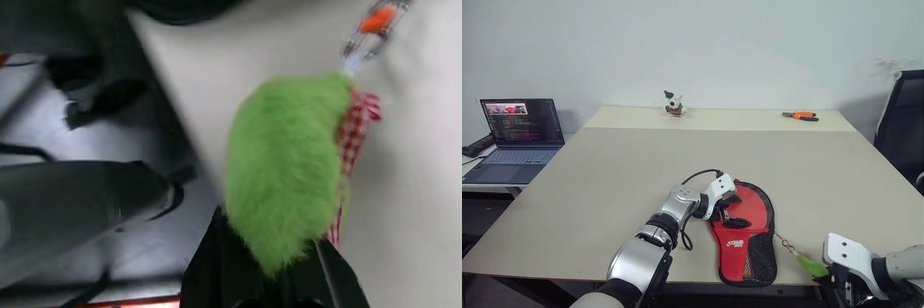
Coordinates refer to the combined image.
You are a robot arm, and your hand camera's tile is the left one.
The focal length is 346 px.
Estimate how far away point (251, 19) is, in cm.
14.4
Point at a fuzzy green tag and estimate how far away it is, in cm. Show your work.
Position in the image: (283, 164)
Edge pixels: (226, 165), (340, 180)
Size in the image = √((340 - 226)² + (180 - 165)²) = 115 px
Physical size ≈ 2.4 cm
Distance from the camera = focal length × physical size / size in the image = 346 × 2.4 / 115 = 7.2 cm
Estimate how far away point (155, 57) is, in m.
0.14
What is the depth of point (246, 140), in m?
0.07
